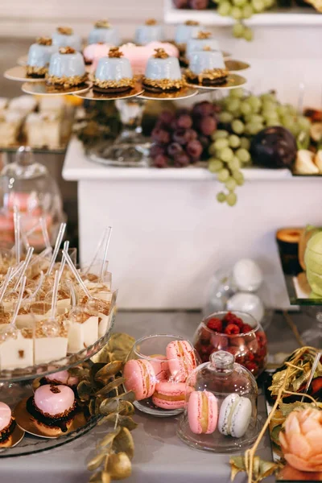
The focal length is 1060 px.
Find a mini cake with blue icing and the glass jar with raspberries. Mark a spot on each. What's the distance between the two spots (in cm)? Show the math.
Mini cake with blue icing: at (113, 73), depth ≈ 143.9 cm
Glass jar with raspberries: at (233, 339), depth ≈ 142.3 cm
Offset in the image plane ≈ 39.3 cm
Depth offset = 143.9 - 142.3 = 1.6 cm
Distance = sqrt(offset in the image plane^2 + depth offset^2) = sqrt(39.3^2 + 1.6^2) = 39.3 cm
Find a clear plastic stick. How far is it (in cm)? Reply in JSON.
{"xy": [56, 247], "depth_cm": 139.2}
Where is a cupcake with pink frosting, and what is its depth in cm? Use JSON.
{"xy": [52, 408], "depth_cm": 133.0}
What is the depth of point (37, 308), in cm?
133.1
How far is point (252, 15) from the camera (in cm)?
156.4
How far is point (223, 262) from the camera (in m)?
1.671
